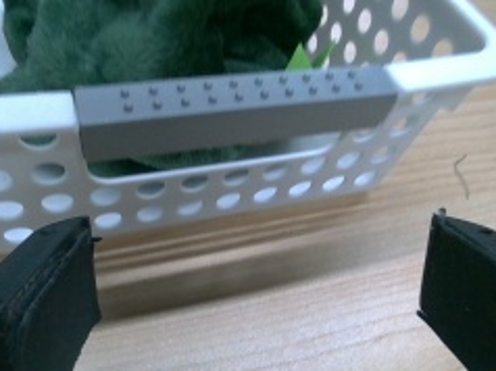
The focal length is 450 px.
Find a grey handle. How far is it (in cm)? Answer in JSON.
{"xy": [236, 113], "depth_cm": 10.4}
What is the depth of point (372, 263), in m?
0.172
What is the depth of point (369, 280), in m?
0.168
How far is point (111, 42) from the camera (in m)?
0.137
